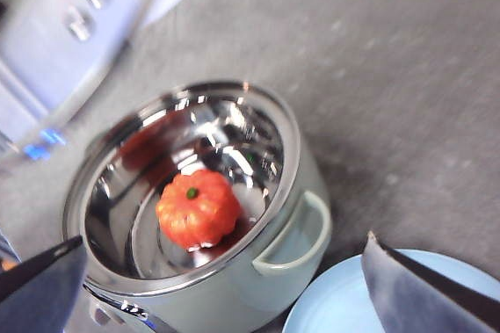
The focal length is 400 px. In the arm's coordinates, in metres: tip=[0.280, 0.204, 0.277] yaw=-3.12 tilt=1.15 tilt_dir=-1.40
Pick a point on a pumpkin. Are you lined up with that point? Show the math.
Pumpkin: at (197, 209)
Where the gripper would land, going straight down: below the image
Offset right in the image ≈ -0.079 m
Offset up in the image ≈ 0.149 m
Image right, in the arm's axes = (cos(yaw), sin(yaw)) = (cos(-3.12), sin(-3.12)) = (-1.000, -0.022)
Image up, in the arm's axes = (-sin(yaw), cos(yaw)) = (0.022, -1.000)
Move = offset right * image right + offset up * image up = -0.079 * (-1.000, -0.022) + 0.149 * (0.022, -1.000) = (0.082, -0.147) m
New position = tip + move = (0.280, 0.204) + (0.082, -0.147) = (0.362, 0.057) m
Distance to move = sqrt(0.082^2 + (-0.147)^2) = 0.168 m
Lined up (within 0.02 m)? 0.168 >= 0.02, so no
